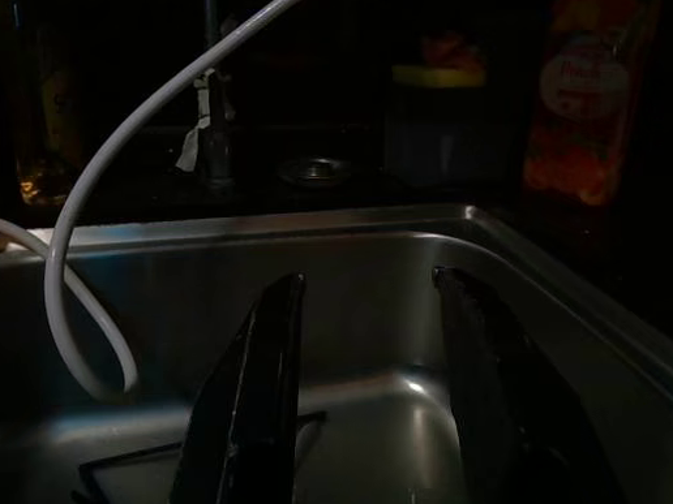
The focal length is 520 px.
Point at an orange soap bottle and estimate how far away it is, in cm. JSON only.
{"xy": [604, 22], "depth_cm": 47.0}
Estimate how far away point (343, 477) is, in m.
0.486
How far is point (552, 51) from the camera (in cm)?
50.4
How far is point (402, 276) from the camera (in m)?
0.546
